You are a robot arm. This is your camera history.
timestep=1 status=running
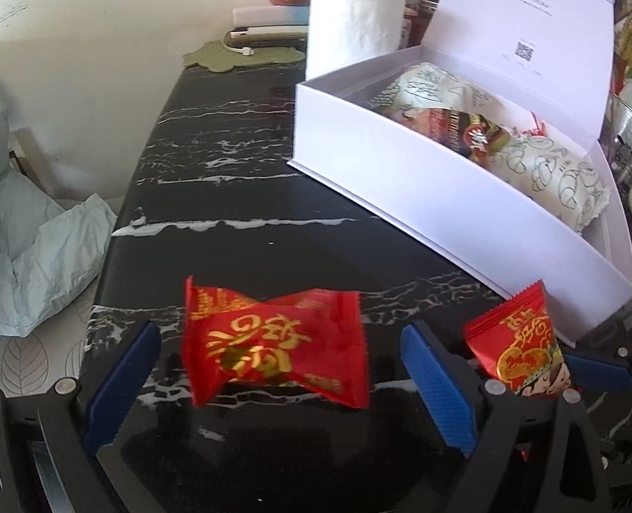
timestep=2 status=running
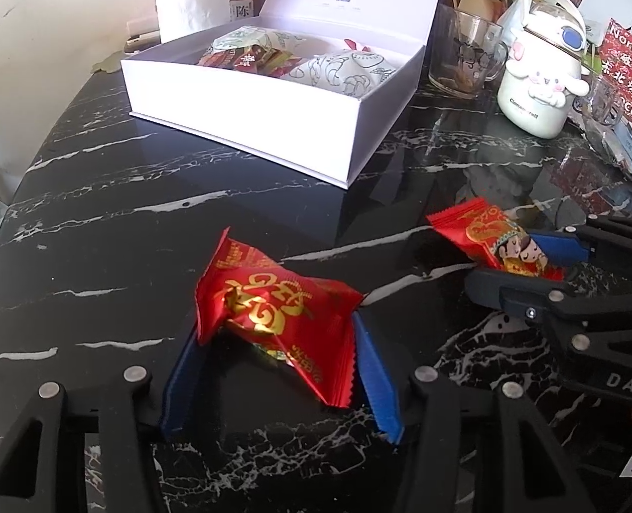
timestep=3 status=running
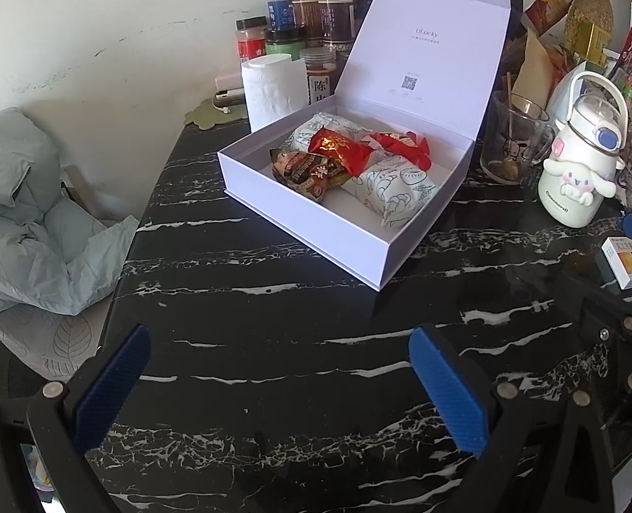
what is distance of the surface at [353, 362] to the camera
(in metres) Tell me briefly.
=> It's 0.229 m away.
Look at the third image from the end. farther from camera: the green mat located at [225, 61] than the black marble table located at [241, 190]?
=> Yes
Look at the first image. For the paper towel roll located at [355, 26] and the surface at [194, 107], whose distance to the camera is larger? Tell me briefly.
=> The surface at [194, 107] is further away.
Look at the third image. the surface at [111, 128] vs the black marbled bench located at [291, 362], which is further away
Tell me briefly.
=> The surface at [111, 128] sits farther back.
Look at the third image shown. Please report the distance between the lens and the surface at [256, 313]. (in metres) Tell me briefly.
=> Maybe 0.258 m.
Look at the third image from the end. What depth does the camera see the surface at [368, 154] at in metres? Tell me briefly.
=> Approximately 0.157 m.
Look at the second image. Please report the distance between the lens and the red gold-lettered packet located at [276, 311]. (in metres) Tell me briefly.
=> It's roughly 0.102 m from the lens.
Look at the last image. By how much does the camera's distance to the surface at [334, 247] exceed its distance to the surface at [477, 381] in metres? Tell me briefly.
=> Close to 0.200 m.
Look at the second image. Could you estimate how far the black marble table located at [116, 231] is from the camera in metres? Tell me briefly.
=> Roughly 0.151 m from the viewpoint.
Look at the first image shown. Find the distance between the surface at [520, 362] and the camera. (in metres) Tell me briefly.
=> 0.109 m.
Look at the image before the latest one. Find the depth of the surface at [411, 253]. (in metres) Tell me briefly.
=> The camera is 0.161 m from the surface at [411, 253].
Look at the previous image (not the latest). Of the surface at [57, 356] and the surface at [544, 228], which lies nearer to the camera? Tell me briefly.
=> the surface at [57, 356]
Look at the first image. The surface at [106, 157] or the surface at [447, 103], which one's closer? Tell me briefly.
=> The surface at [447, 103] is nearer the lens.
